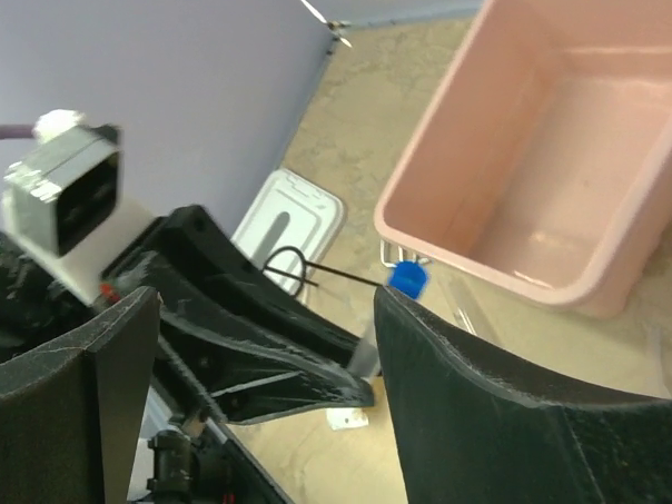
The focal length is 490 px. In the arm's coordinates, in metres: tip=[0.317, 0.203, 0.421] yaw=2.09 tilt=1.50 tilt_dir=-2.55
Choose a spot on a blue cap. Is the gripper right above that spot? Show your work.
Blue cap: pixel (414, 280)
Where the gripper would land: (630, 452)
Error right in the image ≈ 0.025 m (as if seen from straight overhead; perspective puts the point's pixel left of the landing spot)
Error up in the image ≈ 0.013 m
Image right, in the arm's axes = (cos(yaw), sin(yaw)) = (cos(2.09), sin(2.09)) = (-0.496, 0.868)
Image up, in the arm's axes = (-sin(yaw), cos(yaw)) = (-0.868, -0.496)
Move = error right · image right + error up · image up = 0.025 · (-0.496, 0.868) + 0.013 · (-0.868, -0.496) = (-0.024, 0.015) m
New position = tip + move = (0.317, 0.203) + (-0.024, 0.015) = (0.293, 0.218) m
Distance to move = √((-0.024)² + 0.015²) = 0.028 m
Lined up (within 0.02 m)? 0.028 ≥ 0.02, so no
